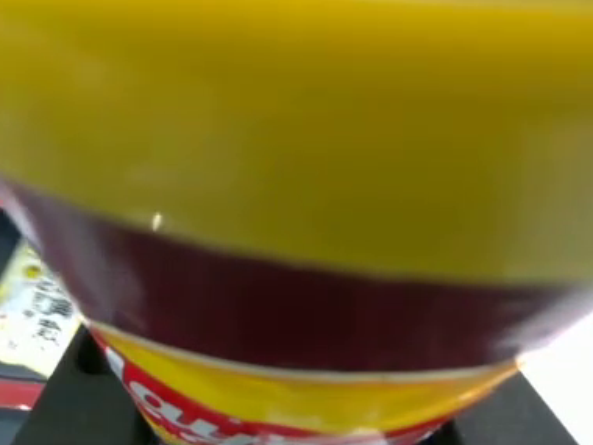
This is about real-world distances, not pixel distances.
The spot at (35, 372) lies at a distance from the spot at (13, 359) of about 3.4 cm.
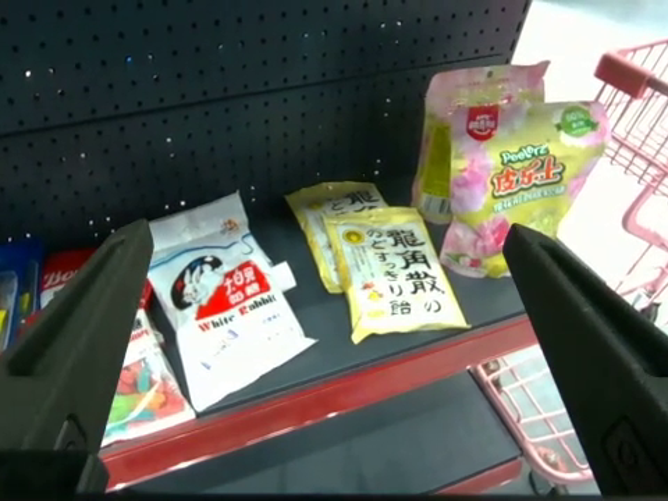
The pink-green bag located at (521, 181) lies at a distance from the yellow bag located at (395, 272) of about 16.9 cm.
